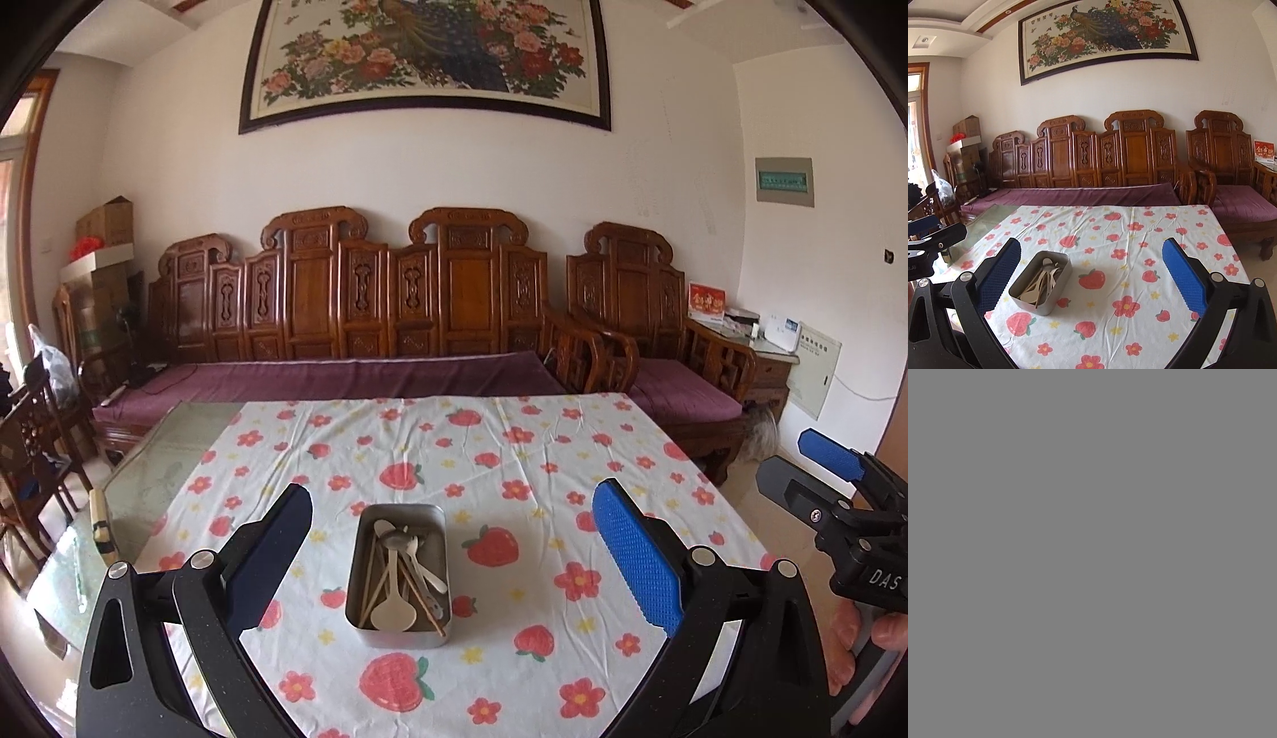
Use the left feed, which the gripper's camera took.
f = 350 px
By my estimate, the white tablecloth near <511, 454> is 2 feet from the camera.
From where the picture was taken, the point at <189, 276> is about 4 feet away.
Checking the point at <572, 594> against the point at <306, 252>, the one with less depth is the point at <572, 594>.
In camera coordinates, the point at <518, 268> has a depth of 5 feet.
